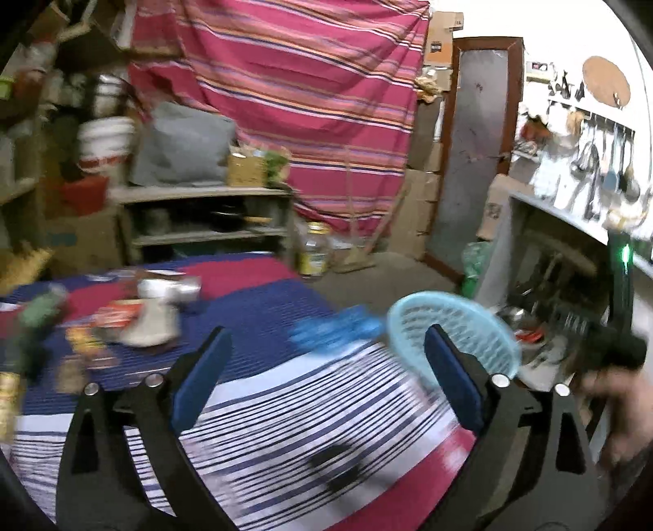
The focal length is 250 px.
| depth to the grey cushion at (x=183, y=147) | 0.822 m |
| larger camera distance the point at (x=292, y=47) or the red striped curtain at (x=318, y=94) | the red striped curtain at (x=318, y=94) |
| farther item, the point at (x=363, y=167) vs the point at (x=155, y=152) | the point at (x=363, y=167) |
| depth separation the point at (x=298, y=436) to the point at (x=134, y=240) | 0.622 m |
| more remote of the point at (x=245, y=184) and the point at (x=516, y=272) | the point at (x=516, y=272) |
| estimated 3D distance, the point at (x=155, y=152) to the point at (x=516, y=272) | 1.929 m |
